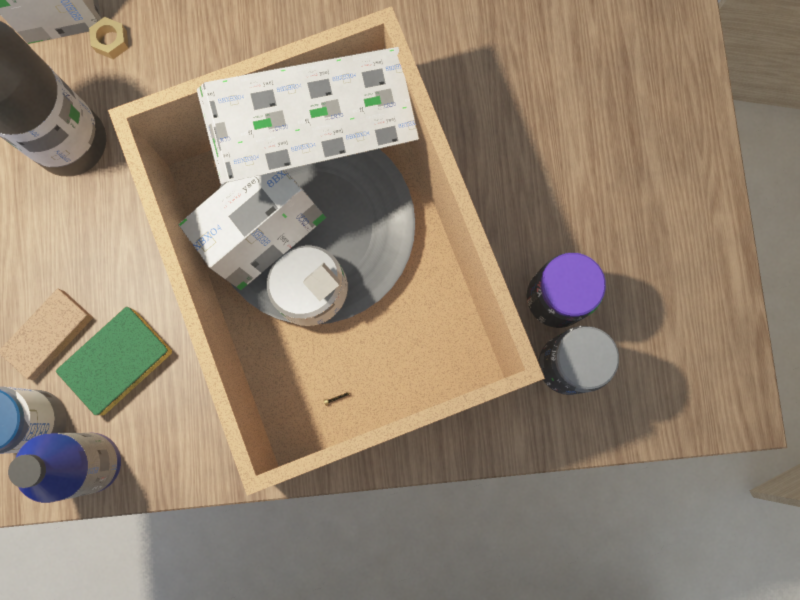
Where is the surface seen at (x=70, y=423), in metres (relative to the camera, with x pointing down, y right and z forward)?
(0.139, -0.371, 1.021)

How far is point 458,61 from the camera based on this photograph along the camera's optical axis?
3.544 feet

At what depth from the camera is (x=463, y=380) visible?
102.6 centimetres

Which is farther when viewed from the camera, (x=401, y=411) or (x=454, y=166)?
(x=401, y=411)

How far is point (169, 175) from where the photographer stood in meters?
1.037

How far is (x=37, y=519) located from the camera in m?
1.006

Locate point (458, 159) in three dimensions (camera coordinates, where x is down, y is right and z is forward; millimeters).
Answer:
(-165, 69, 1064)

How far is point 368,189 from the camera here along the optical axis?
1048 mm

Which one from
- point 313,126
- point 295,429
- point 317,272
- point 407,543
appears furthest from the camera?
point 407,543

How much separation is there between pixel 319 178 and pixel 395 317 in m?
0.185

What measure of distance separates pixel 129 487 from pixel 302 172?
1.333 feet

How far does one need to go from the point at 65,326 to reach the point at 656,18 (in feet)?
2.553

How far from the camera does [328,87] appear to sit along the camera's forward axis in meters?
0.878

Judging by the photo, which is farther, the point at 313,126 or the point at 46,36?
the point at 46,36

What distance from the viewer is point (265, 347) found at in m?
1.030

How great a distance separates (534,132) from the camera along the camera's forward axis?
1.069 m

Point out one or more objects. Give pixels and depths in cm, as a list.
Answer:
- box [45,334]: 101.0 cm
- cube [321,281]: 94.6 cm

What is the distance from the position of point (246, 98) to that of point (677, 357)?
0.557m
